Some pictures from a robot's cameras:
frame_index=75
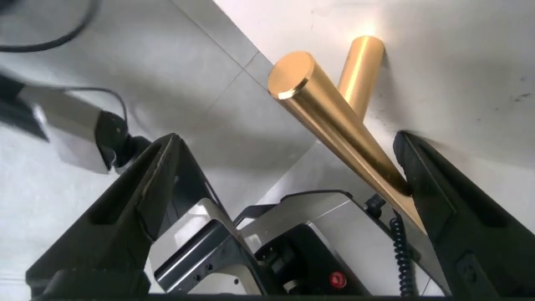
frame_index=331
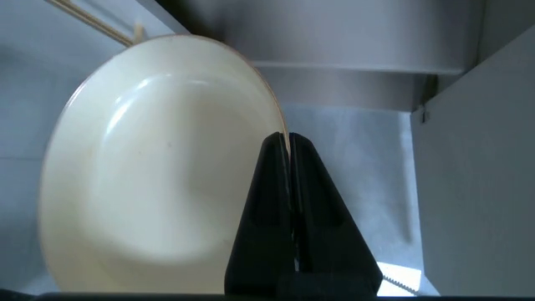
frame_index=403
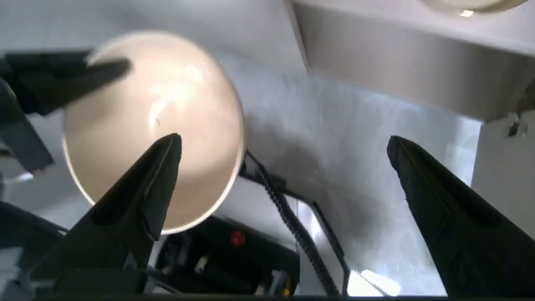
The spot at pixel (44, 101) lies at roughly 175 millimeters from the camera.
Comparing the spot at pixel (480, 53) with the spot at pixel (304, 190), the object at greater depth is the spot at pixel (304, 190).
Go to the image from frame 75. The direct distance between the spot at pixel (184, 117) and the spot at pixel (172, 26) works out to 212 millimeters.
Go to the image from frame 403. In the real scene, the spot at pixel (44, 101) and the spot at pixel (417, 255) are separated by 763 millimeters, point to point.
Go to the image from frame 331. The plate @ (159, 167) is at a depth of 162 millimeters.
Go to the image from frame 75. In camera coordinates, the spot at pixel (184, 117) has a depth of 663 millimeters.
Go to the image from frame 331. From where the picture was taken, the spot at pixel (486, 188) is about 328 millimeters away.
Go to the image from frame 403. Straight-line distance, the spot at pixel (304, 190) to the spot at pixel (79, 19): 641 millimeters.
